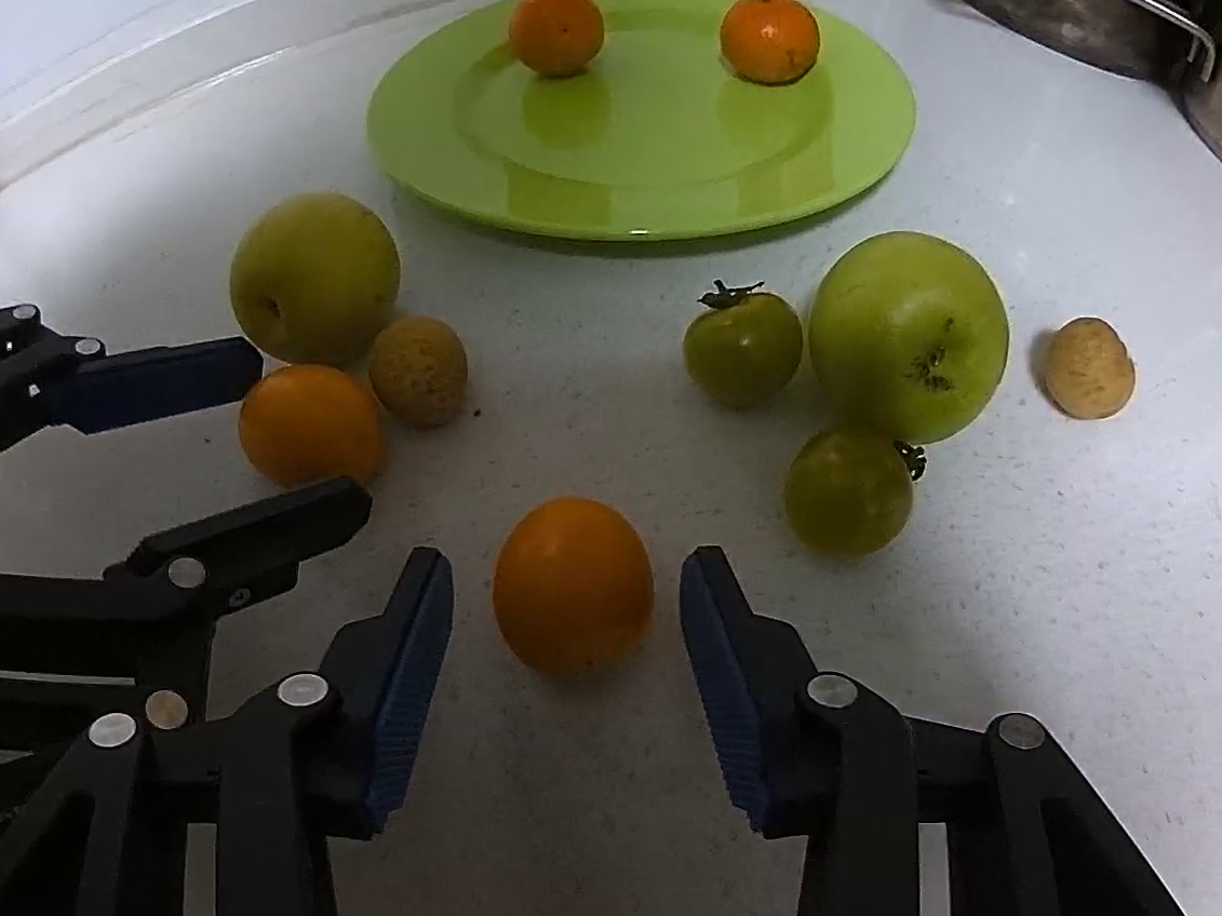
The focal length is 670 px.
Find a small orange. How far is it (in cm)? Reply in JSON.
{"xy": [571, 594], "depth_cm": 10.8}
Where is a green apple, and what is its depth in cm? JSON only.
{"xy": [908, 321], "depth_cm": 12.5}
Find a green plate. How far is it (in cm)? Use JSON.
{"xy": [649, 146], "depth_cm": 23.2}
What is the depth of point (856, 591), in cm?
13.3
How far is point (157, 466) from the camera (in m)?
0.176
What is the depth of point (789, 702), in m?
0.071
